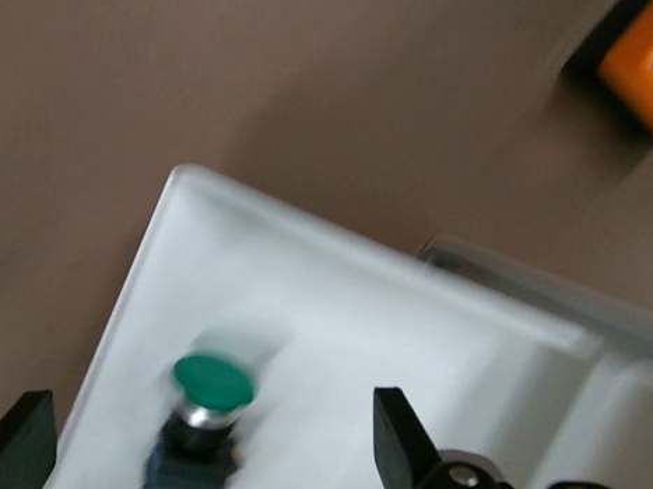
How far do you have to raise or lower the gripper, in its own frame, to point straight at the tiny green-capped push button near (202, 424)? down by 79 mm
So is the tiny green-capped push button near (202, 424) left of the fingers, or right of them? left
